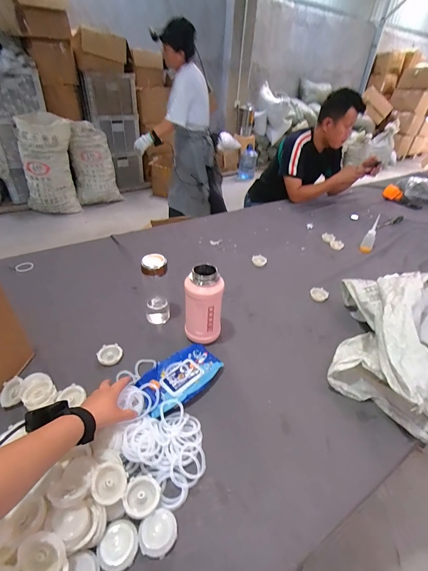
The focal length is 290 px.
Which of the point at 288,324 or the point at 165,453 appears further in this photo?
the point at 288,324

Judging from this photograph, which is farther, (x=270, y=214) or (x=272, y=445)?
(x=270, y=214)

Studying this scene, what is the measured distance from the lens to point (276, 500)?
49.4 centimetres

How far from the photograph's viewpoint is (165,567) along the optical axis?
1.398ft

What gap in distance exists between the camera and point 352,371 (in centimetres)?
69.3

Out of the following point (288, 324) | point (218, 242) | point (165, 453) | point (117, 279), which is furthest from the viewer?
point (218, 242)

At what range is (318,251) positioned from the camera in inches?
49.98

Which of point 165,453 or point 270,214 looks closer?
point 165,453

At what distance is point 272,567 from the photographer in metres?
0.424

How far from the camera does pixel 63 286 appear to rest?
1099 mm

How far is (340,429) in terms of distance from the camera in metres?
0.602

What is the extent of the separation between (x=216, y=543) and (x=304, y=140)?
178.3 centimetres

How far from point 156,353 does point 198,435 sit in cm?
28.0

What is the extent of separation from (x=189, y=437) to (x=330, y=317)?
0.573 meters

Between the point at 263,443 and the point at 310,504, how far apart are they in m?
0.124

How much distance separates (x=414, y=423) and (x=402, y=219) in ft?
4.543

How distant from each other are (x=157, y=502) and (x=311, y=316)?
65.7cm

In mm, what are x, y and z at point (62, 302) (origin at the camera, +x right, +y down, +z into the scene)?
(-560, 63, 1056)

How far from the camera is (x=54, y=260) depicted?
44.17 inches

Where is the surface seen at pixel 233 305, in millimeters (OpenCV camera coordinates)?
(65, 66, 928)

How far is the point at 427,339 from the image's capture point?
0.737m

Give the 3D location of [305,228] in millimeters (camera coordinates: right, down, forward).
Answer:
(465, -290, 1449)

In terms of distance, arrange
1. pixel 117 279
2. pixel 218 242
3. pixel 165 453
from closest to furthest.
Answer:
1. pixel 165 453
2. pixel 117 279
3. pixel 218 242
